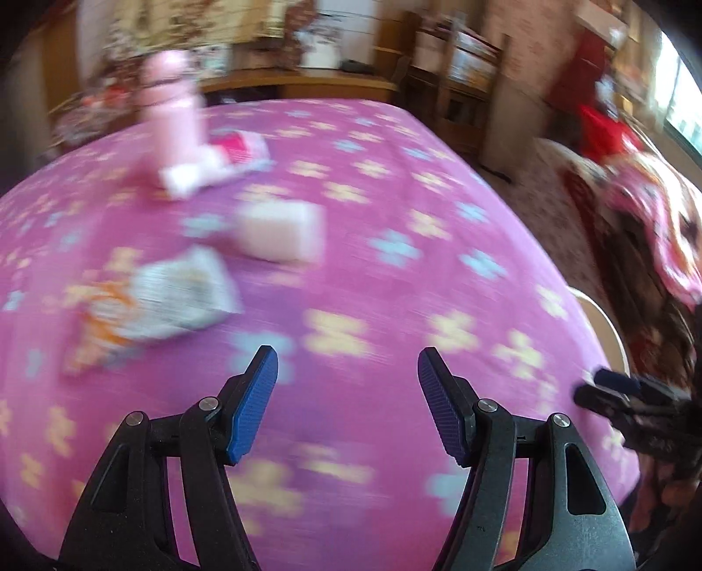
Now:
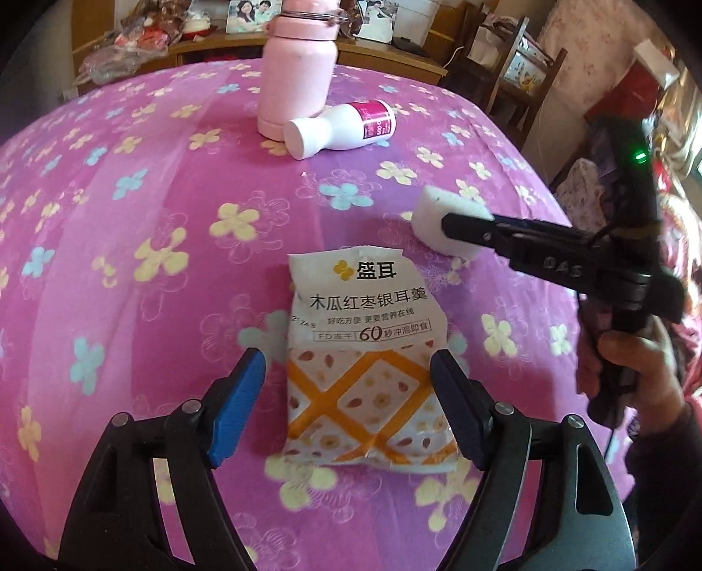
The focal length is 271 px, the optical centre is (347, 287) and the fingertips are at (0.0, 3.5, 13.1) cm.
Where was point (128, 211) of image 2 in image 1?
[66, 260]
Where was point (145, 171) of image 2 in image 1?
[82, 228]
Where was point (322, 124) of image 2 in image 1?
[190, 168]
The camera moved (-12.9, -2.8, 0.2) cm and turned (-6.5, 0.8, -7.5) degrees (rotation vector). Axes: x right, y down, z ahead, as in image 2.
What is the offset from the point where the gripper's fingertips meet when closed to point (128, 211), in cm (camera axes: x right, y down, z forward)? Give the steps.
Same point in image 1: (66, 260)
Lens distortion: too large to triangulate
Estimated depth ≈ 16.4 cm
Right of the camera ≈ -18.2 cm
Down from the camera ≈ -6.4 cm
From the fingertips = (right, down, depth) − fingertips = (-18.2, -6.4, 16.4) − (0.0, 3.5, 13.1) = (-18.2, -9.9, 3.3) cm
Between the fingers? no
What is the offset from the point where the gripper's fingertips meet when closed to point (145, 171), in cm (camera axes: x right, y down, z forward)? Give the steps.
Same point in image 1: (82, 228)
Lens distortion: too large to triangulate
Estimated depth ≈ 18.8 cm
Right of the camera ≈ -19.3 cm
Down from the camera ≈ -11.1 cm
From the fingertips = (right, down, depth) − fingertips = (-19.3, -11.1, 18.8) − (0.0, 3.5, 13.1) = (-19.3, -14.6, 5.7) cm
Between the fingers? no
